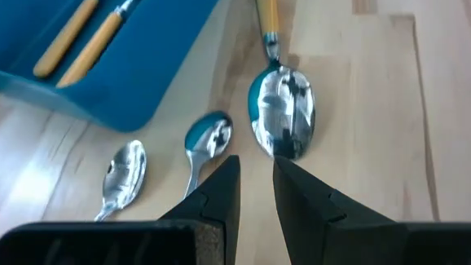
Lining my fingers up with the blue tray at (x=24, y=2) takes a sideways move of 20.9 cm to the left.
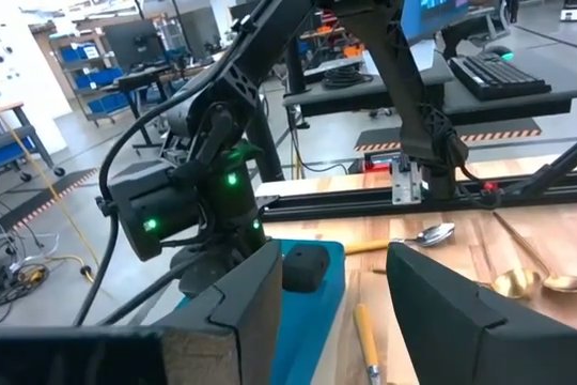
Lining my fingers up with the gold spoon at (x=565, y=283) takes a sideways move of 29.4 cm to the right.
